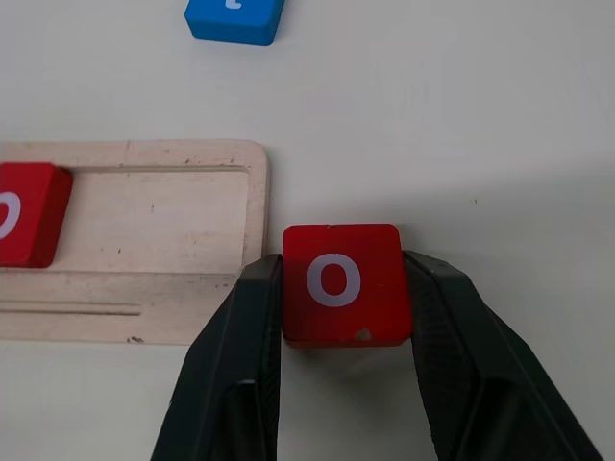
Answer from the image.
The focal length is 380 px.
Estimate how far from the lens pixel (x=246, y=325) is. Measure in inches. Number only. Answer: 2.6
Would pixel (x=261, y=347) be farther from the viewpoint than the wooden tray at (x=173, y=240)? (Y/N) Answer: N
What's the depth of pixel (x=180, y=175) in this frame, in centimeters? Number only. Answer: 11.5
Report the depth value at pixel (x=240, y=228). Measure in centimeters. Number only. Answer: 10.9
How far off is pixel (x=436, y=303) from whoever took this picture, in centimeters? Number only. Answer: 7.3
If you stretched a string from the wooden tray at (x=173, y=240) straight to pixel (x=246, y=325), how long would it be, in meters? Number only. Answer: 0.053
